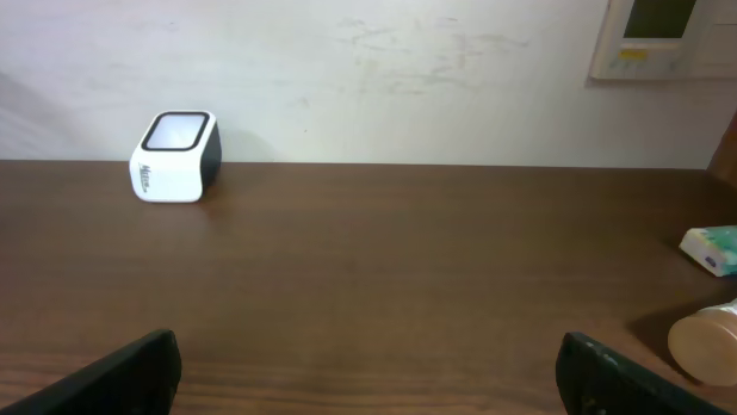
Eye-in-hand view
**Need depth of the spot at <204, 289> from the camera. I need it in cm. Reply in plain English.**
From the viewpoint of this photo, the spot at <204, 289> is 36.4cm away.

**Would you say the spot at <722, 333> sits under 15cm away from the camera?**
nope

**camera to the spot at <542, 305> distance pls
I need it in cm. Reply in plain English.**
The camera sees the spot at <542, 305> at a depth of 35.3cm.

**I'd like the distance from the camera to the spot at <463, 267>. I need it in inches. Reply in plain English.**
The spot at <463, 267> lies at roughly 15.8in from the camera.

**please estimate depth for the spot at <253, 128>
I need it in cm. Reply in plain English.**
The camera is separated from the spot at <253, 128> by 60.2cm.

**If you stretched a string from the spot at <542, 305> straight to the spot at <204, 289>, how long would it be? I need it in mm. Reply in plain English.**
The straight-line distance between the spot at <542, 305> and the spot at <204, 289> is 314mm.

